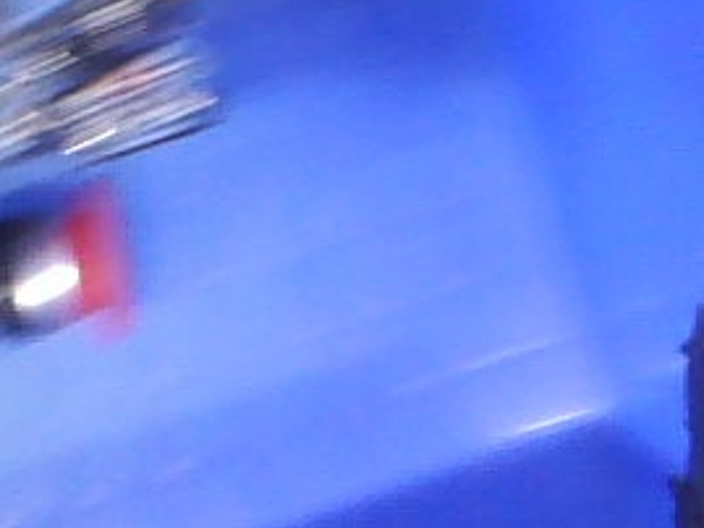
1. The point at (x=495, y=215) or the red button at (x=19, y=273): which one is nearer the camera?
the red button at (x=19, y=273)
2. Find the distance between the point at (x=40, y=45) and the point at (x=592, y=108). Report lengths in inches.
5.6 in
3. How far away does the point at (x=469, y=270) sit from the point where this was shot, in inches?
13.9 in
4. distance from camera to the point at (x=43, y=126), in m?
0.270 m
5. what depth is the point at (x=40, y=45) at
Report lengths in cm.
26.7 cm
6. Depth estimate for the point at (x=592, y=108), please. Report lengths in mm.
328 mm
